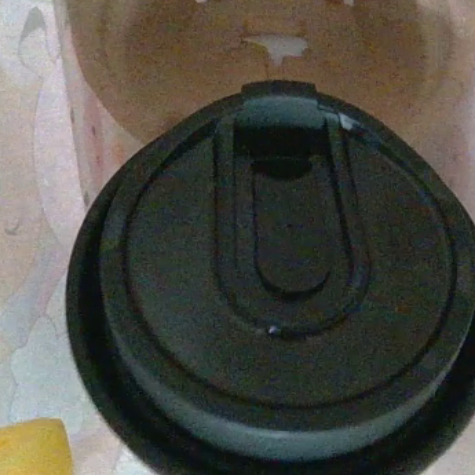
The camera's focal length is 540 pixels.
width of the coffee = 3 inches
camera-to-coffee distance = 4 inches
